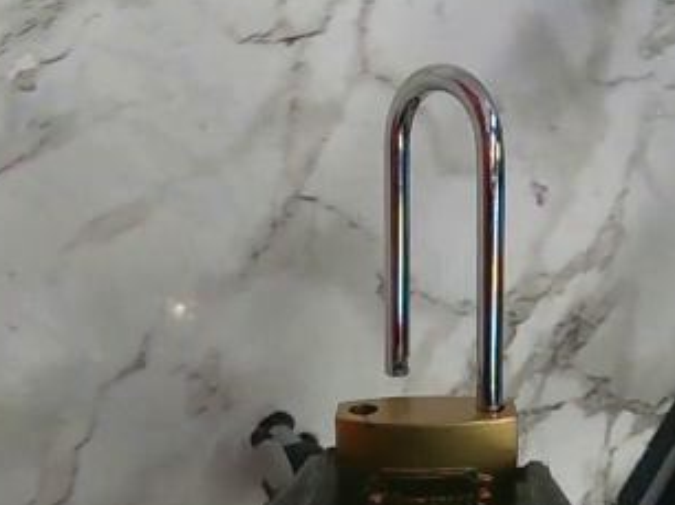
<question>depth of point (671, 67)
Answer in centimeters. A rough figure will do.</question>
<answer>33 centimeters</answer>
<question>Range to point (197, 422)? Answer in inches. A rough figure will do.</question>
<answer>8 inches</answer>
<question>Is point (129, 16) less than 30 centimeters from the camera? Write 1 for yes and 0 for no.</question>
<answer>1</answer>
